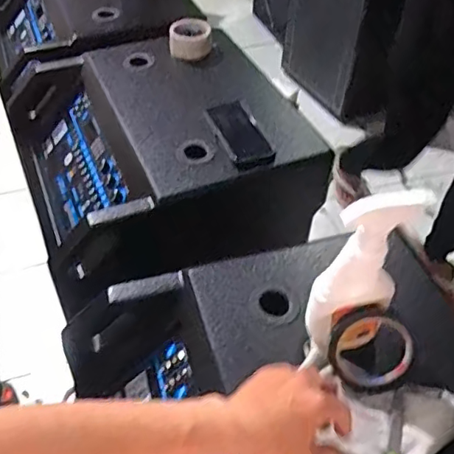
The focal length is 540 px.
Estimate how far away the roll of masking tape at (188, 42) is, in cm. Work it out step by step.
Opposite edges: (191, 18), (191, 61)
Actual size ≈ 9.4 cm
Apparent size = 61 − 18 = 43 px
Depth = focal length × actual size ÷ apparent size = 540 × 9.4 ÷ 43 = 118.0 cm
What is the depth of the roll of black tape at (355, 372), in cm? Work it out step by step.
Opposite edges: (372, 304), (372, 394)
Actual size ≈ 10.3 cm
Apparent size = 394 − 304 = 90 px
Depth = focal length × actual size ÷ apparent size = 540 × 10.3 ÷ 90 = 61.8 cm
